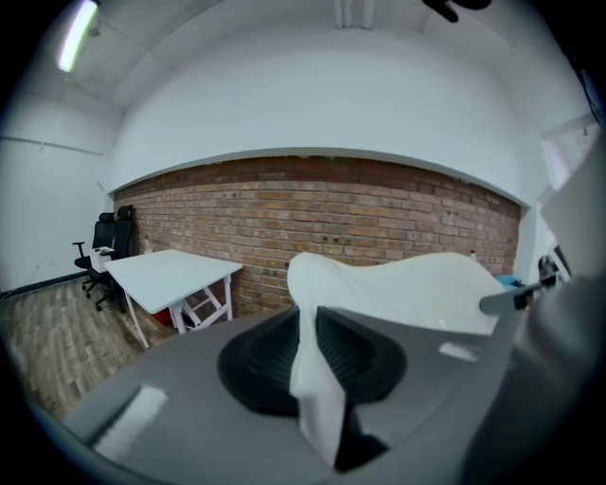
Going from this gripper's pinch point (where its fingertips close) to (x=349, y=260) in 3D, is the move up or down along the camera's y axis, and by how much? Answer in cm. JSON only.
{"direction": "down", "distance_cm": 6.7}

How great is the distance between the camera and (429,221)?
2.249ft

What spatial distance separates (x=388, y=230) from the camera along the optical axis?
733 mm

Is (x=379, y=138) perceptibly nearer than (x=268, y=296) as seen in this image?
Yes

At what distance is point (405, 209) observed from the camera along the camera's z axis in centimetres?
70.5

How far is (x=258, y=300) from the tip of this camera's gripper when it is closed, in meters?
0.93

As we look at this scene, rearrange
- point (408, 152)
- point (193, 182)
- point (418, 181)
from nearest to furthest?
point (408, 152) < point (418, 181) < point (193, 182)

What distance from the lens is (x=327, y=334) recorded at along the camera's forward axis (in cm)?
9.0

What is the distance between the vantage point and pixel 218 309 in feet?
2.26

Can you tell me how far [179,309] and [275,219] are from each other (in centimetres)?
65.3

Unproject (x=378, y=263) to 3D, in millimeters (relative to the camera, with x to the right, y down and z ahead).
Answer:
(425, 143, 760)

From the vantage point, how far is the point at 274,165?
0.79 meters

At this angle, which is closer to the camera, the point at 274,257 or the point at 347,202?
the point at 347,202

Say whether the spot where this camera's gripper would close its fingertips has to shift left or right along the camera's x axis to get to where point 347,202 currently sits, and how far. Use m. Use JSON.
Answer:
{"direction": "right", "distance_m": 0.227}

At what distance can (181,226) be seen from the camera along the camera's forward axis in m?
0.96

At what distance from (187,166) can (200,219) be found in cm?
41.4

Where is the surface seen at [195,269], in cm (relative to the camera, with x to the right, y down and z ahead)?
(-63.0, 17.8, 70.1)

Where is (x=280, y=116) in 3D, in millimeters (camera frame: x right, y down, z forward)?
(-126, -659, 619)

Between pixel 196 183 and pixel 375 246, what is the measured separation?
1315mm

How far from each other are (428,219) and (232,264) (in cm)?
125.1

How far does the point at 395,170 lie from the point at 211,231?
4.083ft

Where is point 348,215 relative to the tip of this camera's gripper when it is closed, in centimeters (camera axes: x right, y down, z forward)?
(23.8, -18.3, 65.1)

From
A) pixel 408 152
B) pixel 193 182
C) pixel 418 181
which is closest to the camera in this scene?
pixel 408 152

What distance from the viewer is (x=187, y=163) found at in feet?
2.49

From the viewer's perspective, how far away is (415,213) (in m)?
0.70

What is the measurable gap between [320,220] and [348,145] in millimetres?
411
